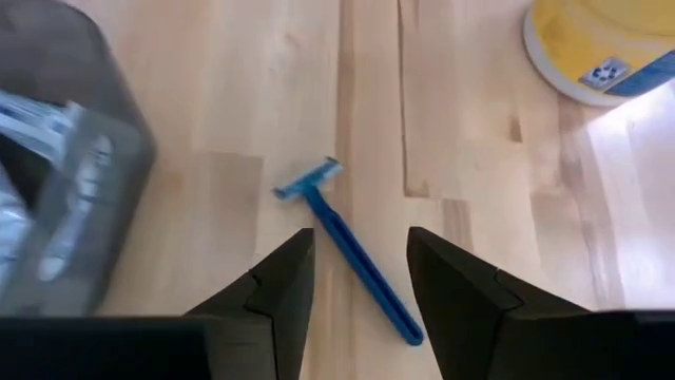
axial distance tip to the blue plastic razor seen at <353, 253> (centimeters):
7.5
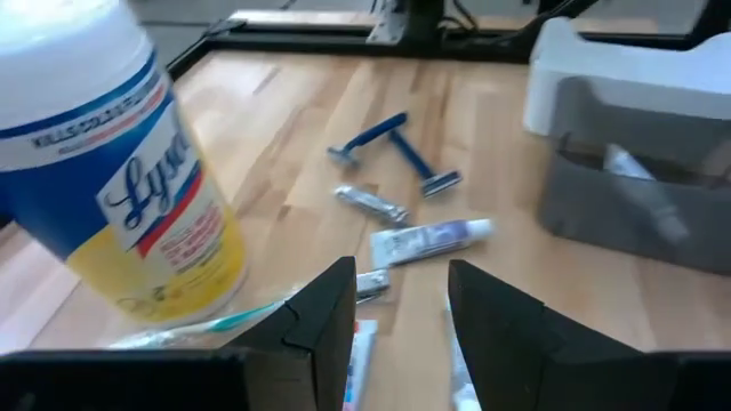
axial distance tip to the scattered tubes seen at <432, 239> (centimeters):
18.2
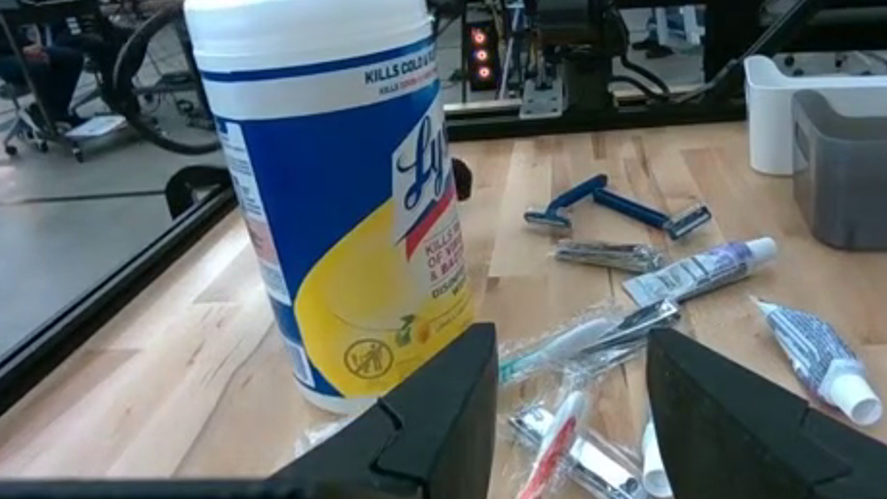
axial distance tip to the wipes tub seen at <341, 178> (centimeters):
10.6
